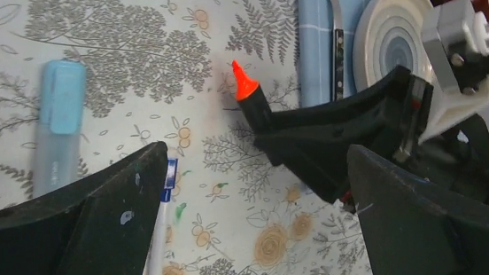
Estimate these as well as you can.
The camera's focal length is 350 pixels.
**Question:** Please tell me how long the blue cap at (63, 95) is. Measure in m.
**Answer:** 0.044 m.

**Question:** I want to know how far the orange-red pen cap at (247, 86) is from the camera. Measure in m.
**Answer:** 0.266 m.

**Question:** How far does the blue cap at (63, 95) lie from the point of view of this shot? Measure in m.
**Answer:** 0.208 m.

